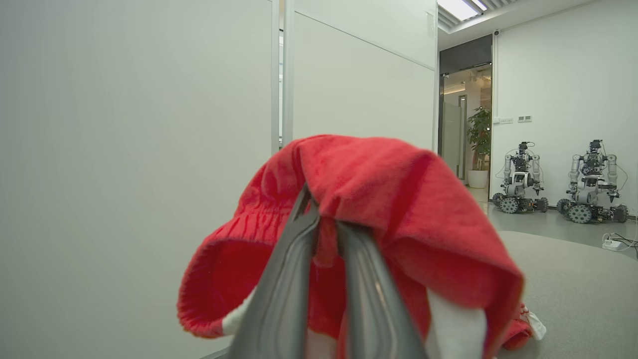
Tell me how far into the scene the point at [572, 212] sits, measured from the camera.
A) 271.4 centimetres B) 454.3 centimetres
A
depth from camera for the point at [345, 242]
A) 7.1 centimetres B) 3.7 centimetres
A
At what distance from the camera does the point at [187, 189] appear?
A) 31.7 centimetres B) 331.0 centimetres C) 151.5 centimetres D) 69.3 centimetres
D
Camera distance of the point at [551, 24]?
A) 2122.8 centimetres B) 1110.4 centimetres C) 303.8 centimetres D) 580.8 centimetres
C
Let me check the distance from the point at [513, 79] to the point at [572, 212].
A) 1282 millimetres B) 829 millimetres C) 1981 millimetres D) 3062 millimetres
C
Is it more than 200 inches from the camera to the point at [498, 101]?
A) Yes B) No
B
